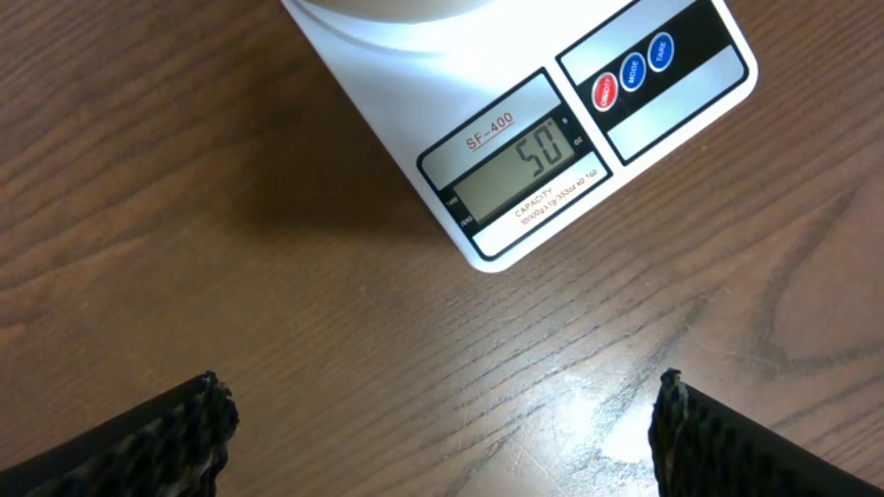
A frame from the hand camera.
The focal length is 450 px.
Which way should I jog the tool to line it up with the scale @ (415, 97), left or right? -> Left.
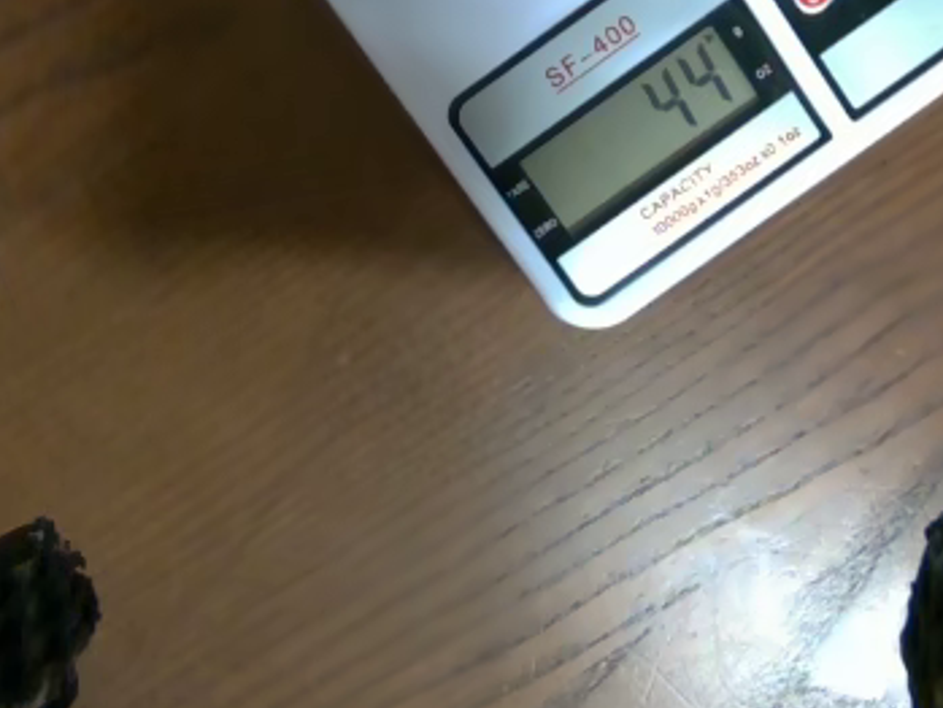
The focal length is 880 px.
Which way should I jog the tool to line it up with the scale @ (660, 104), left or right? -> Right.
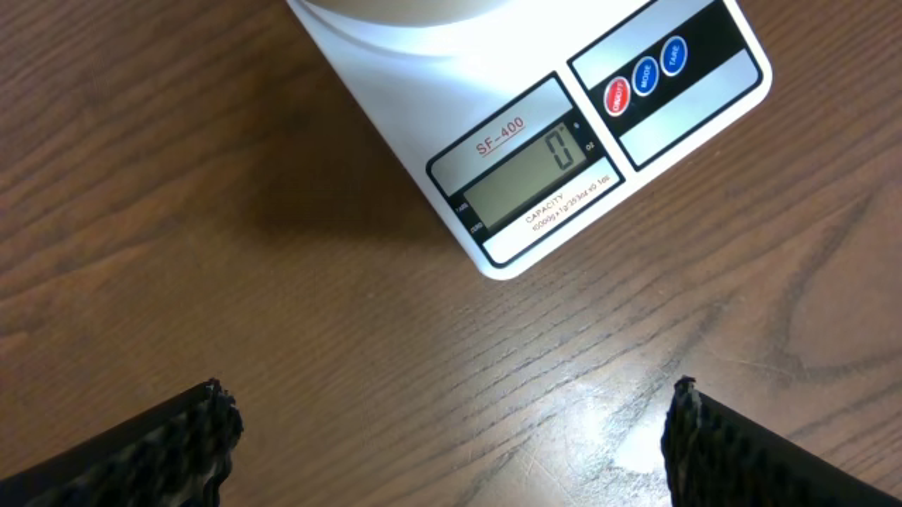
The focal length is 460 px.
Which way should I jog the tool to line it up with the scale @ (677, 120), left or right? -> Right.
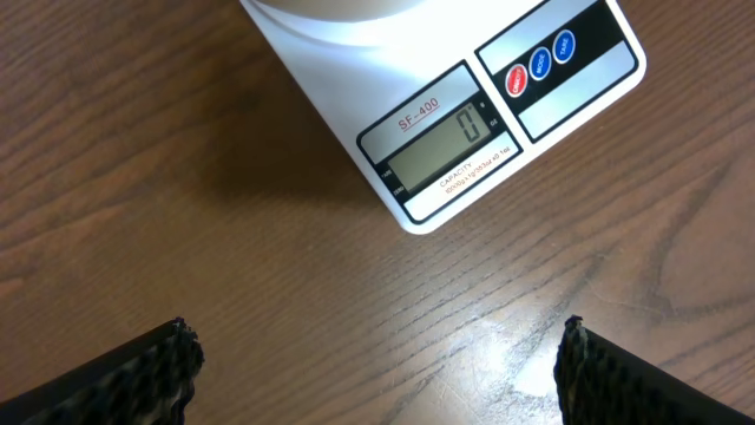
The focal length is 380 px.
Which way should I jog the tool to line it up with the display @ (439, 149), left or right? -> Right.
